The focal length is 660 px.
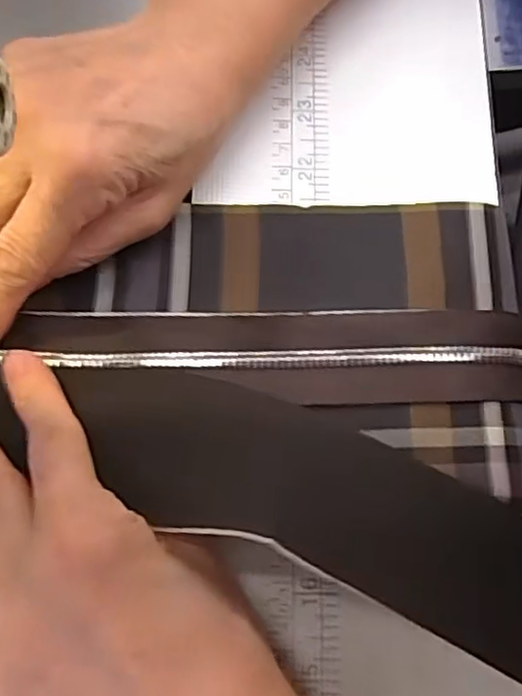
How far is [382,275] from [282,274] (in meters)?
0.037

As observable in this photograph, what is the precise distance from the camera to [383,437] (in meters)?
0.231

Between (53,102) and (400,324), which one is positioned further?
(400,324)

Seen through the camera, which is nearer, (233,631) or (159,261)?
(233,631)

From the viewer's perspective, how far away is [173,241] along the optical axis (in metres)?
0.244

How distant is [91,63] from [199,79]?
0.035 m

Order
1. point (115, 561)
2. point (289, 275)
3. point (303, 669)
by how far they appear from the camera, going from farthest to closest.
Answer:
point (289, 275) → point (303, 669) → point (115, 561)

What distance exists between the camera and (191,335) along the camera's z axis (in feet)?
0.770

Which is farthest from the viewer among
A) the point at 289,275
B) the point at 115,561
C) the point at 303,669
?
the point at 289,275

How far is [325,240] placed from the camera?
245 millimetres

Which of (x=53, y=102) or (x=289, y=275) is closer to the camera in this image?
(x=53, y=102)

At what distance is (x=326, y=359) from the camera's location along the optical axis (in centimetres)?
23.4

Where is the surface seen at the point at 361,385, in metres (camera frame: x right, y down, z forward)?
(0.035, 0.012, 0.232)

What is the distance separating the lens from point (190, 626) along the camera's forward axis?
0.178 m

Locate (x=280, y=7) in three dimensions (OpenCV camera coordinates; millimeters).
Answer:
(7, -120, 222)

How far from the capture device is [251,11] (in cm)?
21.8

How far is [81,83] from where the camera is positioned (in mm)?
198

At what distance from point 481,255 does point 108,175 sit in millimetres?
140

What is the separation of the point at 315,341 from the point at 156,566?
9.4cm

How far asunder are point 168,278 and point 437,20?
0.160m

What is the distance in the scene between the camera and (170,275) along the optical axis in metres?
0.242

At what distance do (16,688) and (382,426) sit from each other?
13.3cm

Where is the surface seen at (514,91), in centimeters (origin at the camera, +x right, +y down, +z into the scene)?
(23.4, -23.8, 58.9)
